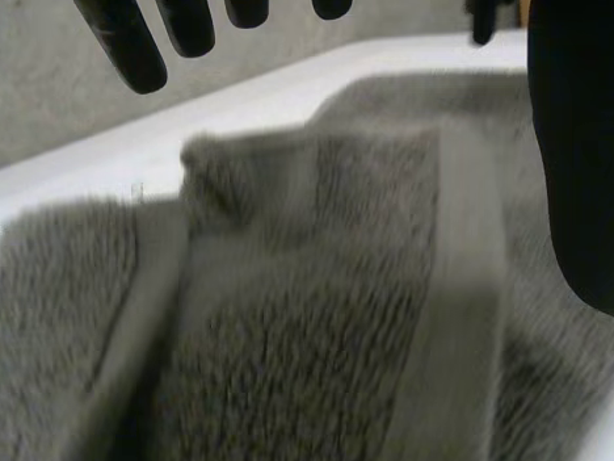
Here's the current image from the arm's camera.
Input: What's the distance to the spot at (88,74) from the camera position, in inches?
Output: 26.3
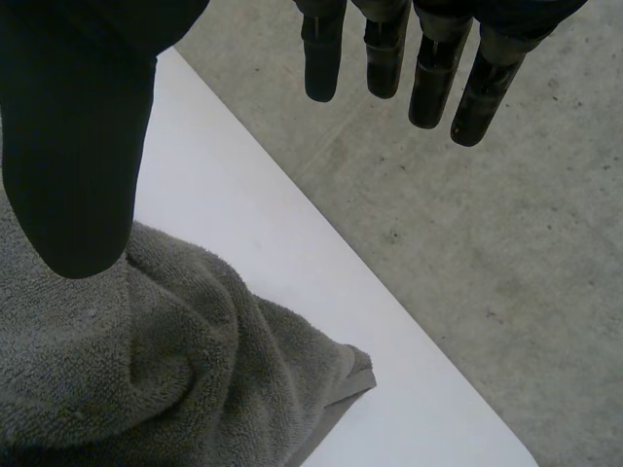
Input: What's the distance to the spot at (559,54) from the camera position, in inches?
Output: 21.3
